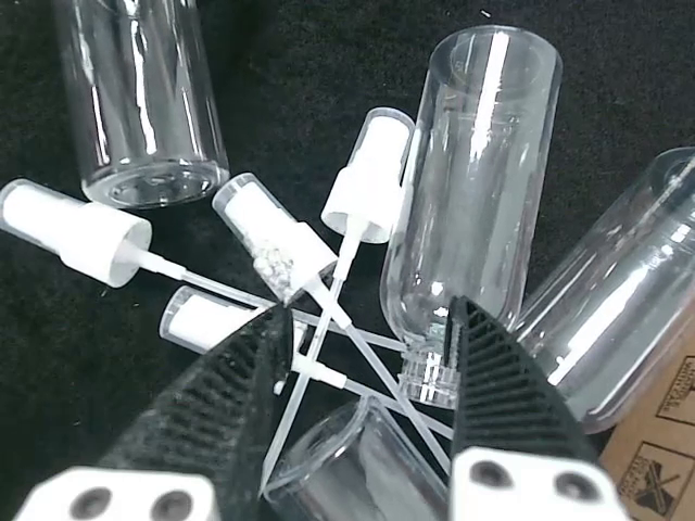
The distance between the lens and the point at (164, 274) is 175 millimeters.
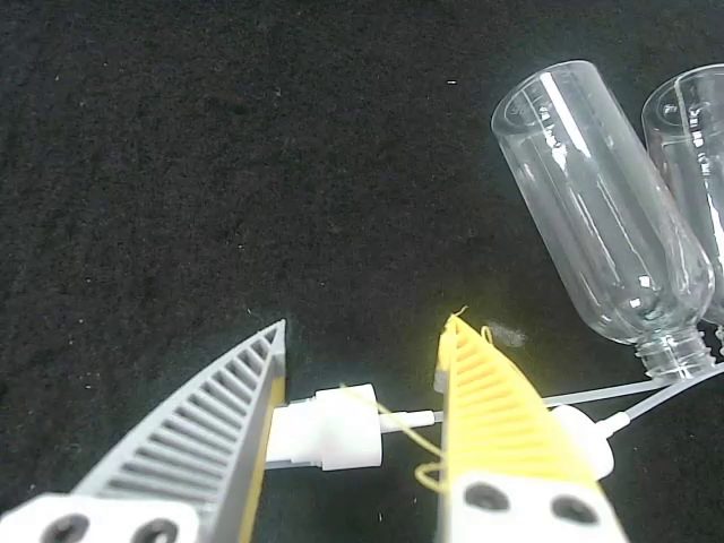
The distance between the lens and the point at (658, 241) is 157 millimeters.
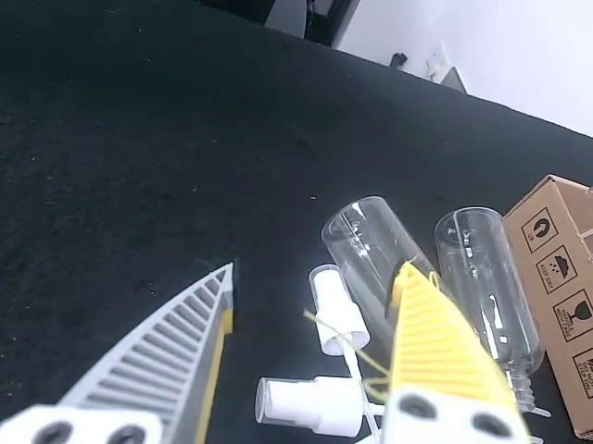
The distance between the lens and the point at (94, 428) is 63 millimeters.
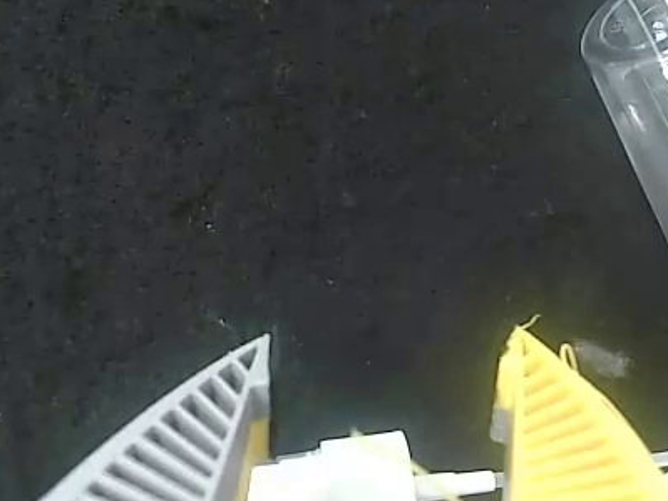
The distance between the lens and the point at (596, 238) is 188 millimeters.
